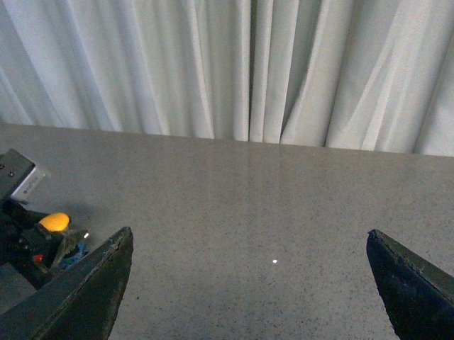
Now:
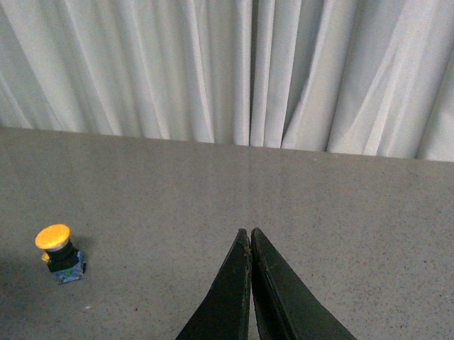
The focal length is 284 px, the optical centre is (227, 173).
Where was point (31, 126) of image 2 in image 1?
[32, 122]
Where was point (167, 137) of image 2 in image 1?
[168, 133]
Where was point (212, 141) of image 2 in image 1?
[212, 137]
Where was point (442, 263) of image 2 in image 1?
[437, 254]
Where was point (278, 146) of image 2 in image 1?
[277, 141]
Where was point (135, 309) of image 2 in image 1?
[137, 298]
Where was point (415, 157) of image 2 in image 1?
[412, 152]
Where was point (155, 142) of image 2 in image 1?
[156, 138]
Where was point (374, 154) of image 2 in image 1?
[372, 148]
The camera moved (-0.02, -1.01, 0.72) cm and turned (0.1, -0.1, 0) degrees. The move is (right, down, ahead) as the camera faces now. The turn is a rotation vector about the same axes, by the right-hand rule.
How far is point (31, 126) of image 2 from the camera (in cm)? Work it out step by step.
In image 1: (32, 122)
Lens distortion: small
With the camera's turn undone = (32, 122) rotated by (-0.1, 0.1, 0) degrees = (33, 123)
Shift in y = 123 - 126 = -3 px, too small to triangulate
Depth by eye ≈ 80.0 cm
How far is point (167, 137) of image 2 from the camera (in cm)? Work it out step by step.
In image 1: (168, 133)
Lens distortion: small
With the camera's turn undone = (168, 133) rotated by (-0.1, 0.1, 0) degrees = (169, 134)
Shift in y = 134 - 137 = -3 px, too small to triangulate
Depth by eye ≈ 72.1 cm
